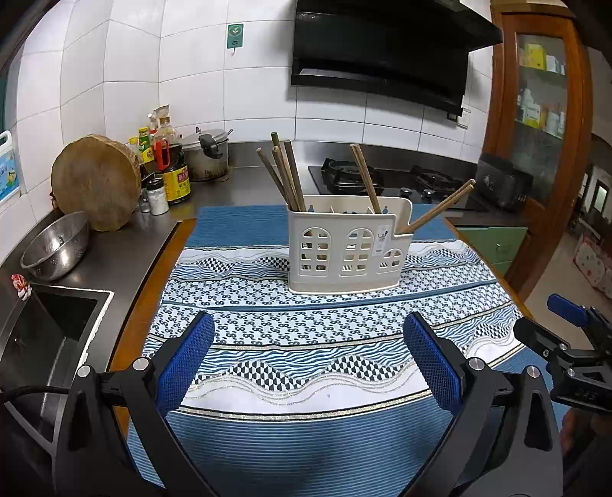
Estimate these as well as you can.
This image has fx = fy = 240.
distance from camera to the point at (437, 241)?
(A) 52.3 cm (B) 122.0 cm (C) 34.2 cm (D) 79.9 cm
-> A
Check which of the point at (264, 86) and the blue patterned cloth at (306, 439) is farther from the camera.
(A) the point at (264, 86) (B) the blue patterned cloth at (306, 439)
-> A
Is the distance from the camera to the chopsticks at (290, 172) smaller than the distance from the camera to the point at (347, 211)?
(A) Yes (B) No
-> A
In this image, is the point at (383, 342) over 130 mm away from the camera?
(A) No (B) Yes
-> B
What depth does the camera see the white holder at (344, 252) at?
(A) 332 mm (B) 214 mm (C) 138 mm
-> A
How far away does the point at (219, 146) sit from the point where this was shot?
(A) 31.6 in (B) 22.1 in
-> A
